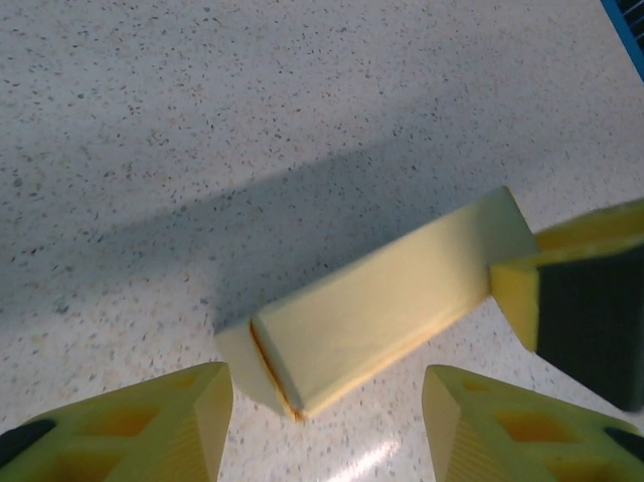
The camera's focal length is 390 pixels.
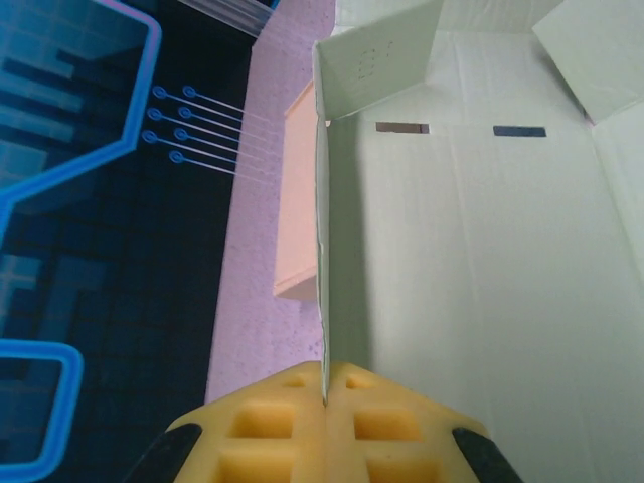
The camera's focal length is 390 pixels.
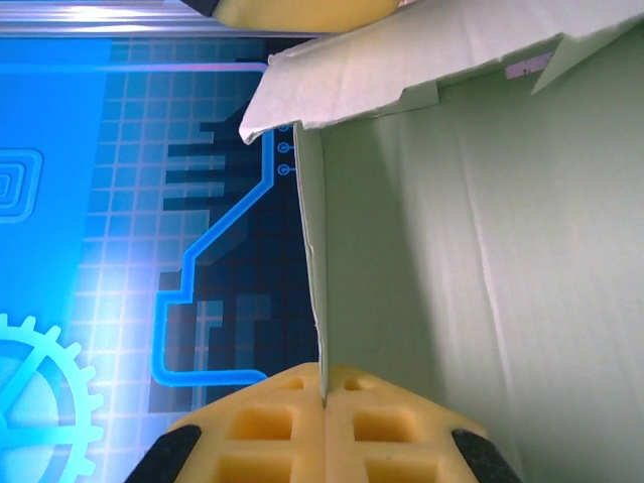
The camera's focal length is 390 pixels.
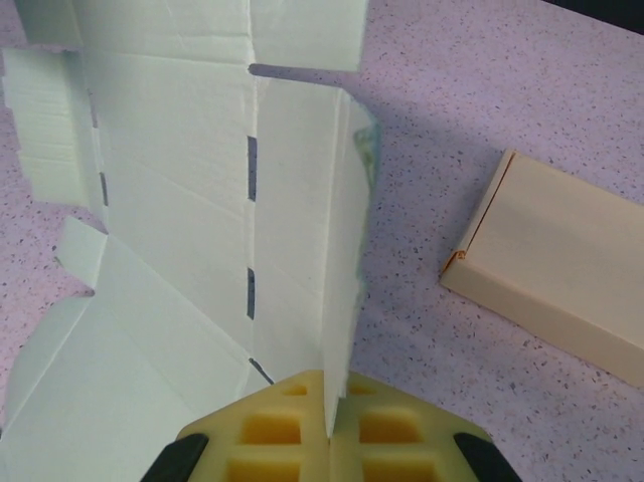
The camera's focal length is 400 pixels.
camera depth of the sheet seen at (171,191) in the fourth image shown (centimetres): 16.1
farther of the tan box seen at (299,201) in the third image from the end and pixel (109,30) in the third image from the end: pixel (109,30) in the third image from the end
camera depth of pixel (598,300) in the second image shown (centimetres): 12.6
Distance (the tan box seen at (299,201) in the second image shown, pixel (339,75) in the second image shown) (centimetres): 13.9
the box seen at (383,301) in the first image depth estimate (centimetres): 15.7
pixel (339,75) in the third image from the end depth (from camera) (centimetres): 13.0
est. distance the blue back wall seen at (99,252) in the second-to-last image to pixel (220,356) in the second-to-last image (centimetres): 22.1
